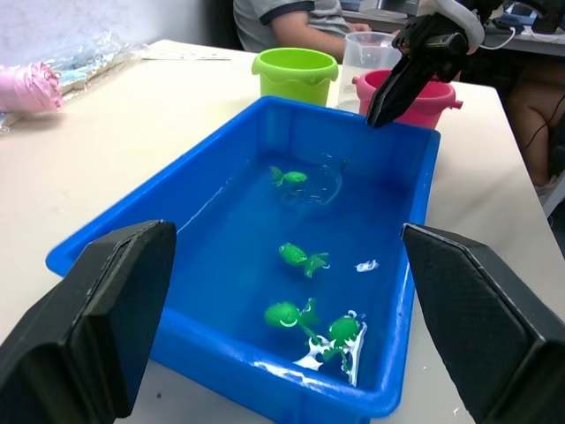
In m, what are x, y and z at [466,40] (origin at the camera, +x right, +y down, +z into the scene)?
(0.162, -0.147, 0.294)

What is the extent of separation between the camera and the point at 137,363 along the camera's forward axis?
0.071 metres

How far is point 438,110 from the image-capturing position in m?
0.380

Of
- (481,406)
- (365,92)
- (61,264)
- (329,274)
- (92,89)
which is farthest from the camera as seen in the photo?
(92,89)

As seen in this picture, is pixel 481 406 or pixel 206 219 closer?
pixel 481 406

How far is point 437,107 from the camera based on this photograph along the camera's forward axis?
0.374 m

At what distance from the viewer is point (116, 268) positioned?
66 millimetres

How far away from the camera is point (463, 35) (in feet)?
0.957

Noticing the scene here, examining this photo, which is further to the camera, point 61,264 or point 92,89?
point 92,89

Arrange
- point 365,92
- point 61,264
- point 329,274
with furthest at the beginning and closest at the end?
point 365,92 > point 329,274 > point 61,264

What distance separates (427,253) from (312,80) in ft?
1.329

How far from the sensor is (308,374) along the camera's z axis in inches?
5.66

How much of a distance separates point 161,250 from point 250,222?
0.236m

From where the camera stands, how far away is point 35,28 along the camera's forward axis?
63.1 cm

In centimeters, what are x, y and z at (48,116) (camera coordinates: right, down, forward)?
(-35.6, -14.7, 53.7)

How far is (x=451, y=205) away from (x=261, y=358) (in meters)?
0.308

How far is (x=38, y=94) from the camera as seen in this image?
0.485 metres

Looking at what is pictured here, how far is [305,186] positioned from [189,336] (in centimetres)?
24.0

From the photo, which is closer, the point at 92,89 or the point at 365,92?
the point at 365,92

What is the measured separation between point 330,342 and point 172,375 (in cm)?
10.0

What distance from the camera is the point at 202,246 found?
0.970ft

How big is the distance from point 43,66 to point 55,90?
0.033 meters

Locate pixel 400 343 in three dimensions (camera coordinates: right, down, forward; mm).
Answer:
(56, 60, 157)
